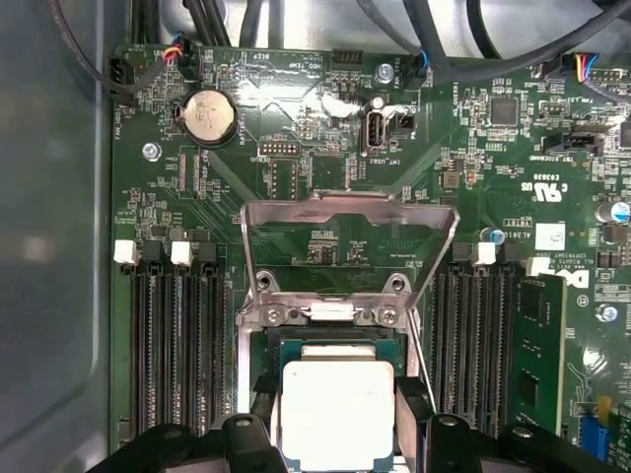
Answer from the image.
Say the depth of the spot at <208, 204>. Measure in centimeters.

16.2

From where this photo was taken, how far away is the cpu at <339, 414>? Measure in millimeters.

144

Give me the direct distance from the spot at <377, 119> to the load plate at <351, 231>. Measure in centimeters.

4.6

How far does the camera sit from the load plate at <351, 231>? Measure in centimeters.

16.5

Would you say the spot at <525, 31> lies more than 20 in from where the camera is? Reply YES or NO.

NO

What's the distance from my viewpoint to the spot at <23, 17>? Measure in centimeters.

11.1

